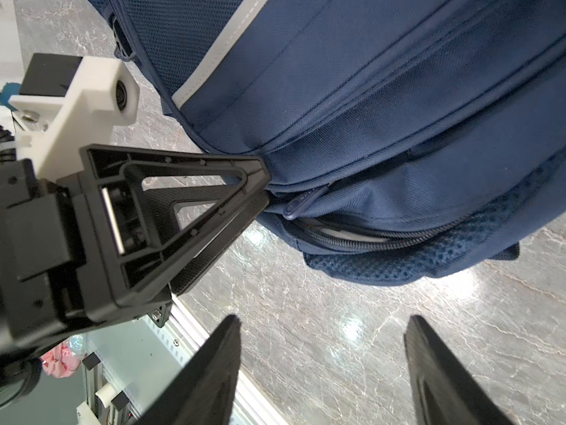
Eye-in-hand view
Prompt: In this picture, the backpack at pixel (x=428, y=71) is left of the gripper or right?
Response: Right.

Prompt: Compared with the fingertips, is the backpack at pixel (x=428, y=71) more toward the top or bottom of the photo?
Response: Top.

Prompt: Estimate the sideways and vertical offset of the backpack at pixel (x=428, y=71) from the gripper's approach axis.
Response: 4.3 cm to the right, 7.2 cm up.

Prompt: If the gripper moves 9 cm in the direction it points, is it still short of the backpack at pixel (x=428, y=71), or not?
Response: Nope.

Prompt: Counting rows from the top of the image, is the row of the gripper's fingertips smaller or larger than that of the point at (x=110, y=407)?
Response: Smaller.

